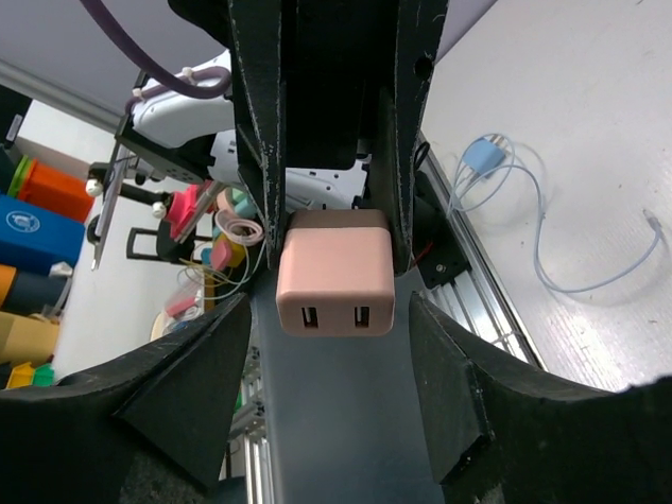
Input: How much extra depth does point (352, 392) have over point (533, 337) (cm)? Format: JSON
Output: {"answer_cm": 18.3}
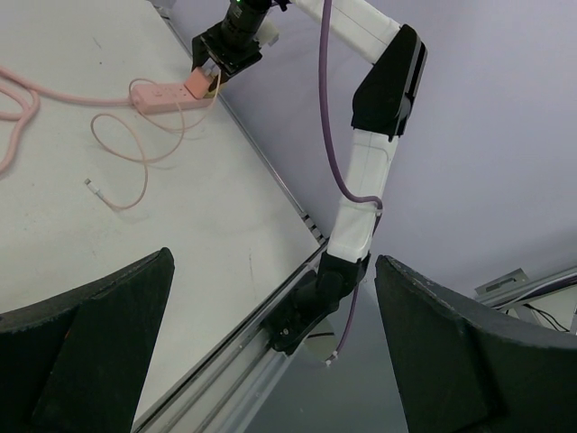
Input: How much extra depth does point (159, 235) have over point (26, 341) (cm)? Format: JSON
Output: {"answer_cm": 42.8}
